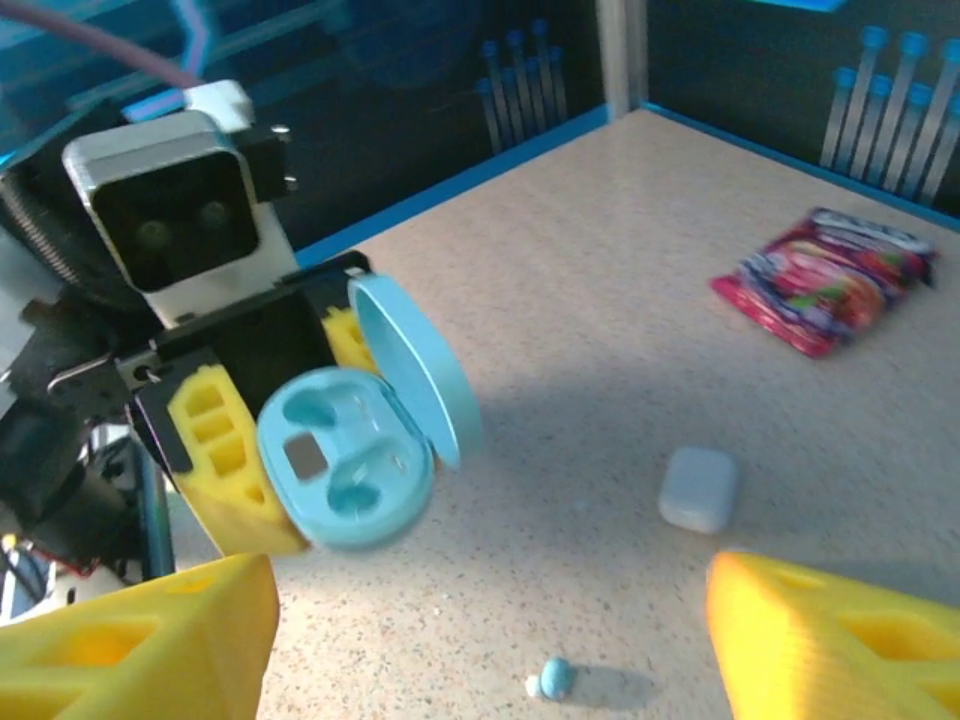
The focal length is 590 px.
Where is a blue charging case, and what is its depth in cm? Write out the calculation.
Position in the image: (348, 441)
Edge pixels: (285, 509), (440, 337)
Span in pixels = sqrt((440 - 285)^2 + (509 - 337)^2) = 232 px
Actual span: about 5.8 cm
Depth = focal length * actual span / span in pixels = 590 * 5.8 / 232 = 14.8 cm
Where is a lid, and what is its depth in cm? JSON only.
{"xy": [414, 359], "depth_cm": 15.0}
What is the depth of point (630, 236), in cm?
61.0
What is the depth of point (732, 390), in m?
0.447
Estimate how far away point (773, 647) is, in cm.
7.3
